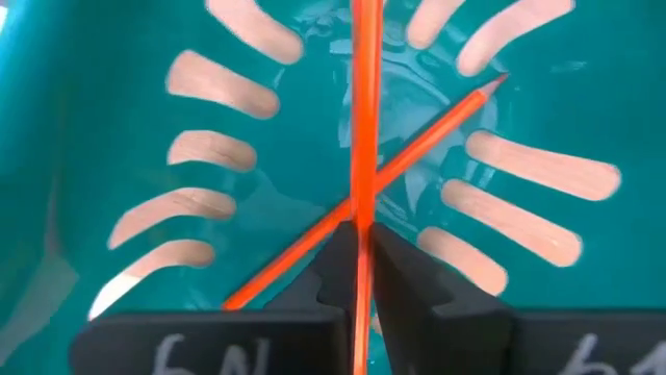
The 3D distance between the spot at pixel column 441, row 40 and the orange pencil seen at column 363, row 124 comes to 8.8 centimeters.
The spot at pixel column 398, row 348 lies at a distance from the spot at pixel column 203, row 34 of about 14.5 centimeters.
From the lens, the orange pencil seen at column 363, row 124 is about 10.2 centimeters away.
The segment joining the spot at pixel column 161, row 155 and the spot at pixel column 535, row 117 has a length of 18.5 centimeters.
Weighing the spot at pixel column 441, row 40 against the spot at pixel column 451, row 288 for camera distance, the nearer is the spot at pixel column 451, row 288.
